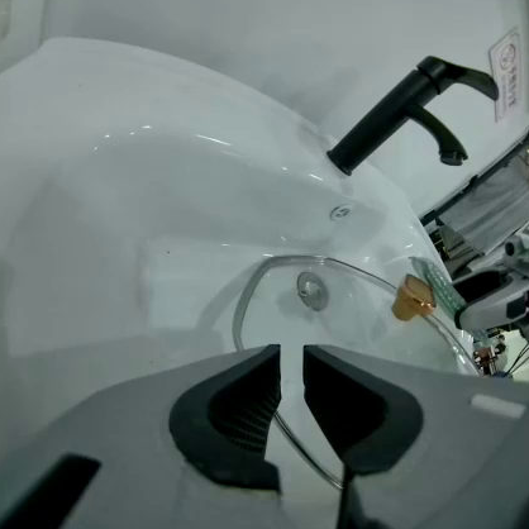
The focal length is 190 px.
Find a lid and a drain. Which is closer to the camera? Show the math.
Lid: pixel (361, 313), depth ≈ 30.7 cm
Drain: pixel (313, 291), depth ≈ 27.0 cm
Comparison: 27.0 < 30.7
Answer: drain
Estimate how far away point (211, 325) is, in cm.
16.4
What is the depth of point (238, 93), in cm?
15.9
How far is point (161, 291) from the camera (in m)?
0.147
